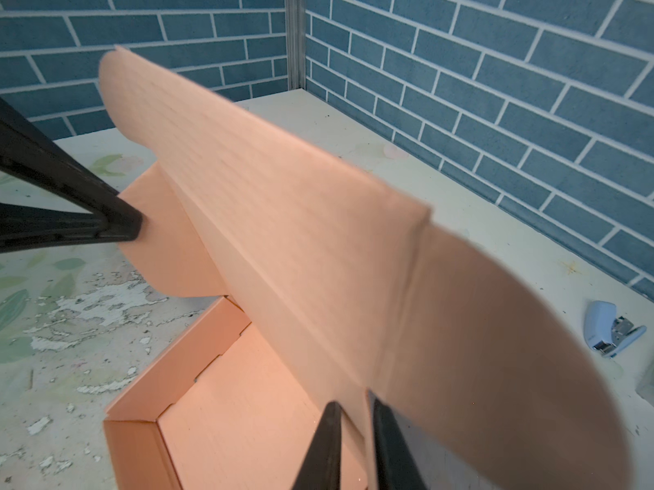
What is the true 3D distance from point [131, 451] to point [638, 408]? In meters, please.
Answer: 0.444 m
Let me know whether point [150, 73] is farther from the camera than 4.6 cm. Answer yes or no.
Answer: yes
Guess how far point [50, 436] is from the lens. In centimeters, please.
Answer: 21.8 cm
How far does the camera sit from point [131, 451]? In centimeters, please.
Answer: 19.1 cm
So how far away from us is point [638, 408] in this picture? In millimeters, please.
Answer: 240 mm
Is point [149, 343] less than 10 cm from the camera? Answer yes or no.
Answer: no
